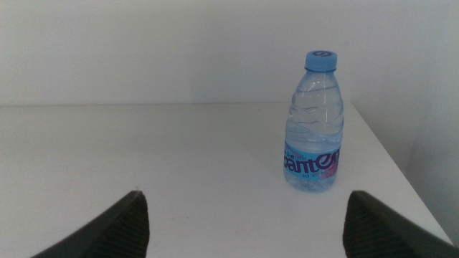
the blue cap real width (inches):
1.2
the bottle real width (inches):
2.4
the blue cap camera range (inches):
13.2
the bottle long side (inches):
6.5
